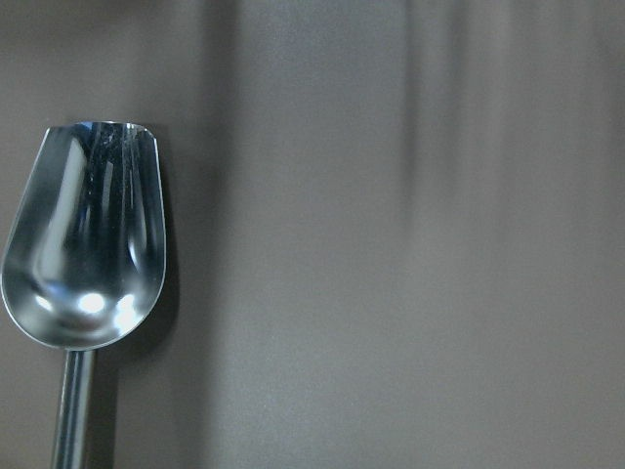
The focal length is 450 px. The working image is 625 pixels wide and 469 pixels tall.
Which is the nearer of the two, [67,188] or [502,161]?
[67,188]

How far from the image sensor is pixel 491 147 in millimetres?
326

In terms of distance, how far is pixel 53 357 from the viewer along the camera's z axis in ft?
1.03

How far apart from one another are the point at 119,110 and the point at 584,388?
1.289 feet

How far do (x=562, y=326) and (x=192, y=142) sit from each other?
301 mm

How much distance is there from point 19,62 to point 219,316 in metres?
0.22

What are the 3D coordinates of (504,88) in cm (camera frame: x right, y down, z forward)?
(13.7, -10.4, 32.4)

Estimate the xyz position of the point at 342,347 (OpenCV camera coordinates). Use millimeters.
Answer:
(21, 83, 326)

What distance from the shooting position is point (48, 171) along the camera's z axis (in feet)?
0.93

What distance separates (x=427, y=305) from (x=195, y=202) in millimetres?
182

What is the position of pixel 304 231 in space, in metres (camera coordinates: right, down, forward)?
(-0.007, -0.001, 0.322)

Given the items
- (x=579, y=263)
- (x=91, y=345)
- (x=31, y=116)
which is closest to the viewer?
(x=91, y=345)

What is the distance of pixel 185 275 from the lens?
0.32m

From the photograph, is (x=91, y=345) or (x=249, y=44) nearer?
(x=91, y=345)

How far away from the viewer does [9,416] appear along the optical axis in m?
0.32

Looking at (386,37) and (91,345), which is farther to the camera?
(386,37)

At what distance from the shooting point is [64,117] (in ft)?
1.02

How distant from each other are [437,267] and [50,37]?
12.38 inches

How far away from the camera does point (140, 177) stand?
300 millimetres

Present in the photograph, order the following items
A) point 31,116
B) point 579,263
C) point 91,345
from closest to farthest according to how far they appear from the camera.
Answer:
point 91,345, point 31,116, point 579,263

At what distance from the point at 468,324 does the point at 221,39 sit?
0.883 feet

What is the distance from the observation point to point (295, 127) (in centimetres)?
31.9

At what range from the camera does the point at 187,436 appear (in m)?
0.32
